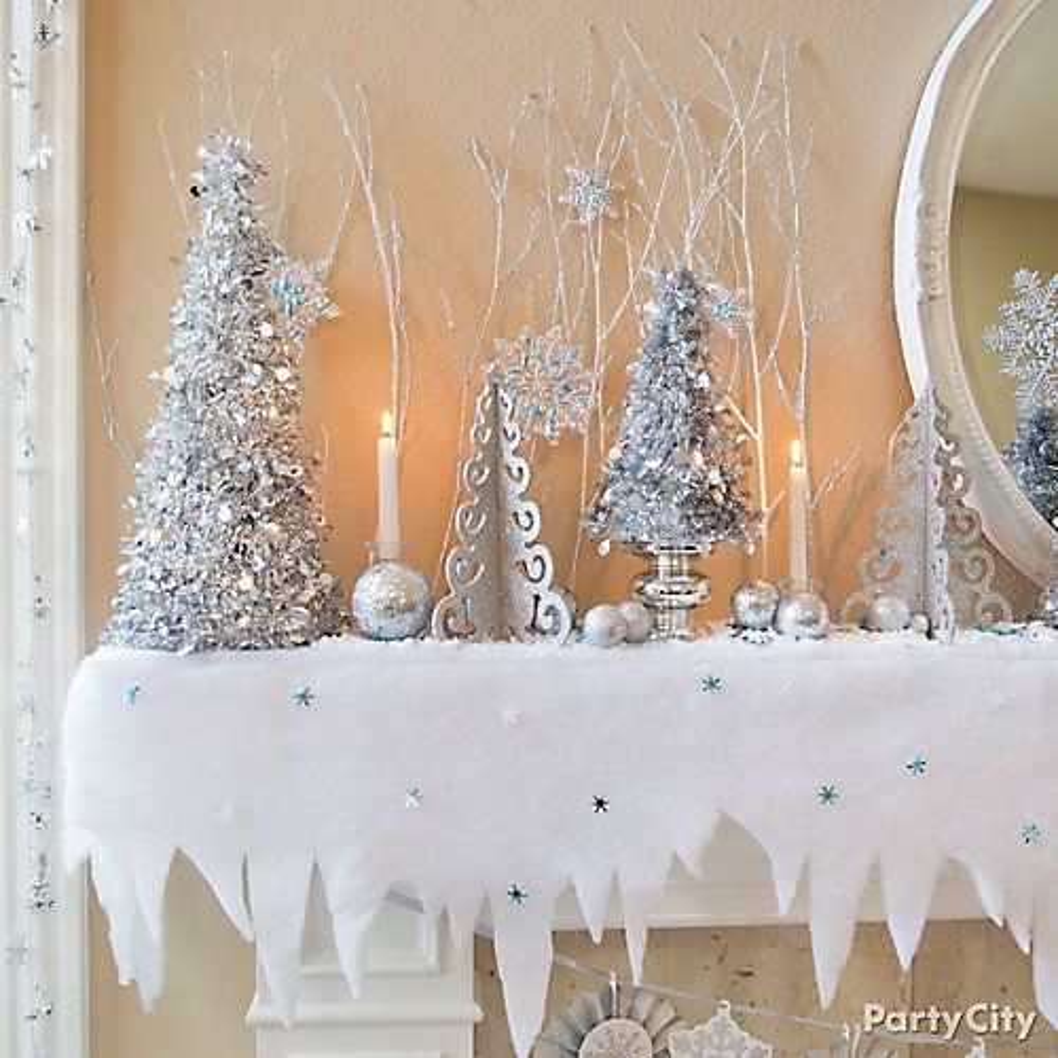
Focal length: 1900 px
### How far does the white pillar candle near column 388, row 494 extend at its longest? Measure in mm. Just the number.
138

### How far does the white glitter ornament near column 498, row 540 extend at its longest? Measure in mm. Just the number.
254

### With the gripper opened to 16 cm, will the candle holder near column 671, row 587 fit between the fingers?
Yep.

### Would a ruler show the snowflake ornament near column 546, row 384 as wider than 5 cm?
Yep.

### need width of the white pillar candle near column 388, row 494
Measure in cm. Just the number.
1.8

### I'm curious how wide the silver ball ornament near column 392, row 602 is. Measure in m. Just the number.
0.074

